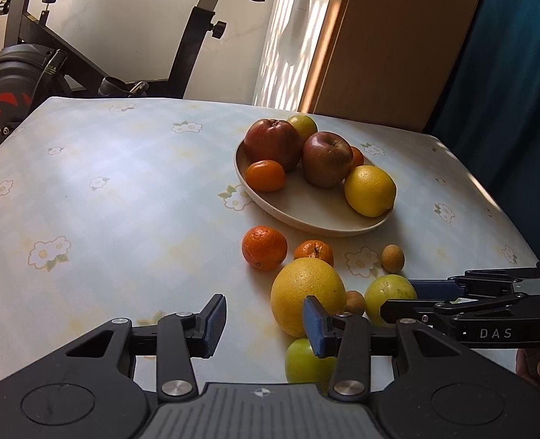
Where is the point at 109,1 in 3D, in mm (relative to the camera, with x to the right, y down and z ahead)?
(-555, -778, 700)

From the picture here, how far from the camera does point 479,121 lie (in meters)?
0.547

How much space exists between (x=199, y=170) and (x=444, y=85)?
60.2 centimetres

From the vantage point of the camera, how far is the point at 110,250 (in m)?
0.229

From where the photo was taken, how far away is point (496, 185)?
53.3cm

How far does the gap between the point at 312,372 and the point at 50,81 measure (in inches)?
36.22

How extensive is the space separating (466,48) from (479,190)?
0.338 m

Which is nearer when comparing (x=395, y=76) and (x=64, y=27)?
(x=395, y=76)

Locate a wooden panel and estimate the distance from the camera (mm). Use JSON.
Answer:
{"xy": [386, 45], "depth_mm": 474}

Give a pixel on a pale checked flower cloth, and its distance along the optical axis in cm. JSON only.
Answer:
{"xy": [111, 202], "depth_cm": 26.9}

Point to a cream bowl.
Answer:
(307, 218)

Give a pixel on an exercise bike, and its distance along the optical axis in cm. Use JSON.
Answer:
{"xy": [33, 81], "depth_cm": 57.6}

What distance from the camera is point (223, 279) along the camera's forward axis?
9.37 inches

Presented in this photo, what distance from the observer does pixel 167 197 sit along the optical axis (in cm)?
29.0

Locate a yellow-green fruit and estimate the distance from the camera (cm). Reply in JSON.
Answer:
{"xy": [387, 292], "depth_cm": 21.2}

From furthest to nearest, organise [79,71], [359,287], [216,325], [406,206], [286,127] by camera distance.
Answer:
[79,71] > [406,206] > [286,127] > [359,287] > [216,325]

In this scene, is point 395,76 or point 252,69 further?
point 252,69

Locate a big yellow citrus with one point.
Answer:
[306, 292]

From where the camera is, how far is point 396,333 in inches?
3.50

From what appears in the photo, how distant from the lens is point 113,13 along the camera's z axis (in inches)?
29.02

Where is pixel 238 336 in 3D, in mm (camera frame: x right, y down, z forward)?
(-24, 87, 205)

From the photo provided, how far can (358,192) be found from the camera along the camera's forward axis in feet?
0.989

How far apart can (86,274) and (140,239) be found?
0.060 m
